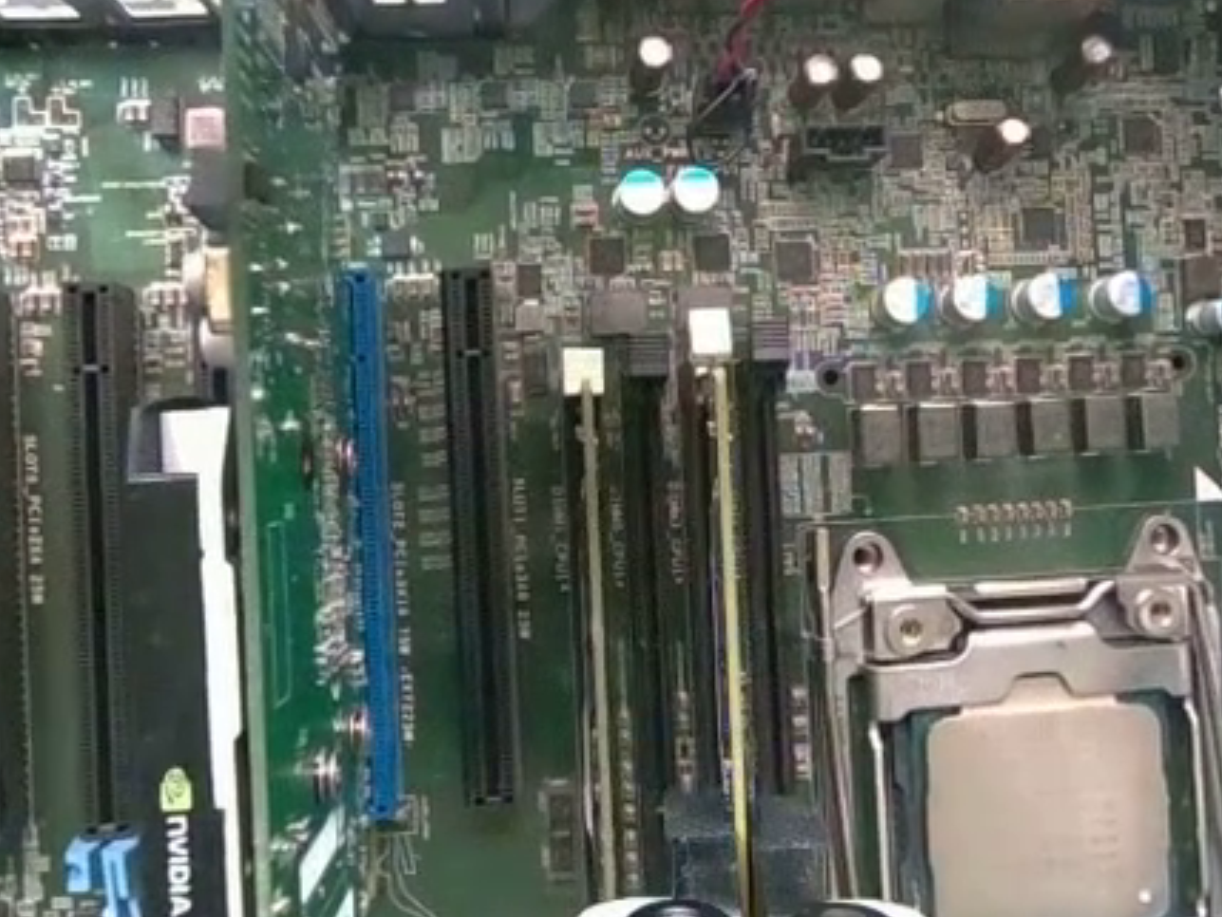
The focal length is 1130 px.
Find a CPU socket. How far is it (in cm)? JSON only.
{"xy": [1041, 770], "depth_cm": 19.7}
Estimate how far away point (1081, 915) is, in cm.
19.7
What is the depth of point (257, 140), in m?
0.130
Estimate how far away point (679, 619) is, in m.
0.196
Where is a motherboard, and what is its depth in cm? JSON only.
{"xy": [955, 172], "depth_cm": 20.7}
